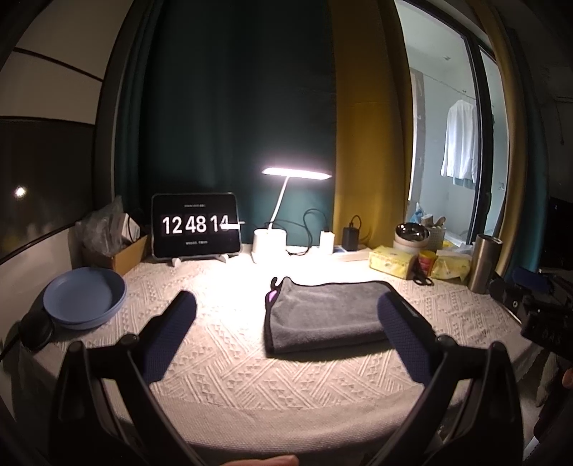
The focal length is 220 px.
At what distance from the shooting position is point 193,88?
511mm

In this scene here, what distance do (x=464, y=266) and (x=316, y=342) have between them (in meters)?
0.49

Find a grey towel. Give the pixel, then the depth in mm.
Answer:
[322,315], 372 mm

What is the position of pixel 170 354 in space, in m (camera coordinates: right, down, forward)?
(-0.048, 0.051, 0.073)

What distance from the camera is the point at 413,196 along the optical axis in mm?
2229

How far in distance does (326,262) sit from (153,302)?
1.534ft

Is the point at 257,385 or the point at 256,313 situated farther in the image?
the point at 256,313

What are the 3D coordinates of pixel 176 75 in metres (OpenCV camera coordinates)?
(-0.328, -0.475, 0.480)

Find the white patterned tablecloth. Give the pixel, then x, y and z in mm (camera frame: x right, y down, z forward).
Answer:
[229,358], at (-78, 180, 268)

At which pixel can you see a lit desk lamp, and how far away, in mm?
[270,244], 620 mm

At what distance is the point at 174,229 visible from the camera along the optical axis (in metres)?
0.54

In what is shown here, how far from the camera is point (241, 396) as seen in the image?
0.21 meters

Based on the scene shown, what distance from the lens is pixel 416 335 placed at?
0.07 meters

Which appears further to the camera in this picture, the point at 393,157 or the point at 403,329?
the point at 393,157

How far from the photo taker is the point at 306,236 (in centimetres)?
69.6

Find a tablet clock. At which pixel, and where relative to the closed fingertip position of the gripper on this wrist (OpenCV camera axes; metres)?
[195, 225], offset (-0.245, -0.054, 0.440)

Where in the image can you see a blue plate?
(84,301)

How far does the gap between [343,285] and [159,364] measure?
46.3cm

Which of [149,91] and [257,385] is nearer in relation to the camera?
[257,385]

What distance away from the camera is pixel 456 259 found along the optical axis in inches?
18.98

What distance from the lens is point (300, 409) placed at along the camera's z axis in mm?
196

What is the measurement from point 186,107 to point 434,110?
2646 mm
